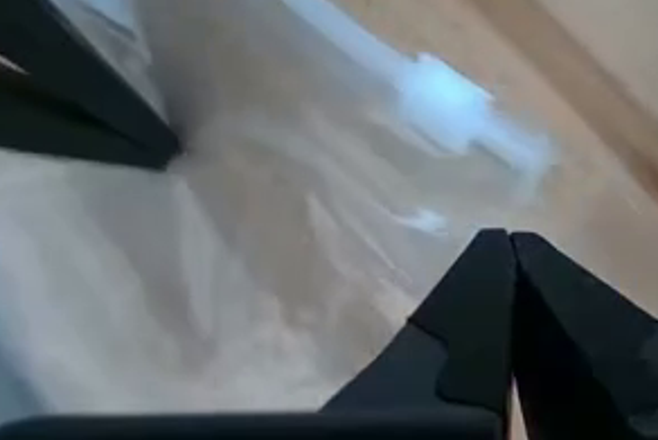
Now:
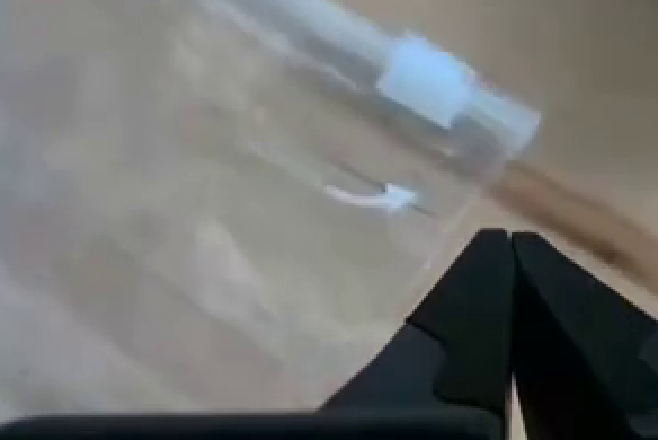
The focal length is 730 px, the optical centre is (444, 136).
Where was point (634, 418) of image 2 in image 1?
on the gripper
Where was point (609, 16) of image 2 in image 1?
out of view
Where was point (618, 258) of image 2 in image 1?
out of view
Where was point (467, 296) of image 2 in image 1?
on the gripper
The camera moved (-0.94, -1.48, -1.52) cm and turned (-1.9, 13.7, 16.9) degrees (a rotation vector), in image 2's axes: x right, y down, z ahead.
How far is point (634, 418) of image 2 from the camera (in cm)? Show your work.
In image 1: it moves with the camera, so can't triangulate
Estimated depth ≈ 5.7 cm
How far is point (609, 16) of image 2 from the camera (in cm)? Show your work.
In image 1: out of view, so can't triangulate
Estimated depth ≈ 11.4 cm
